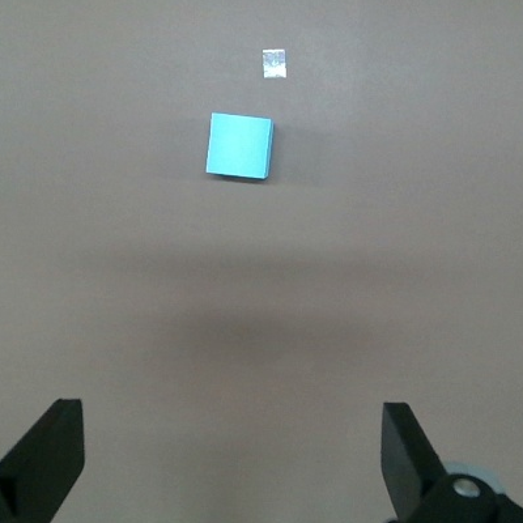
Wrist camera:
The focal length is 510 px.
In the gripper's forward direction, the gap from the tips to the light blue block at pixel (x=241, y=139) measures 38.4 cm.
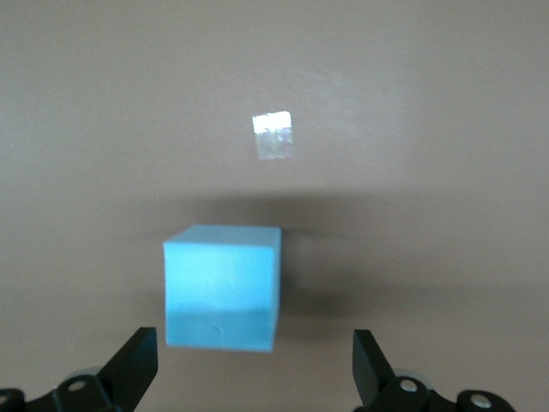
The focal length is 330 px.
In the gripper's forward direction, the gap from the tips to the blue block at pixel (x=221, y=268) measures 3.2 cm.
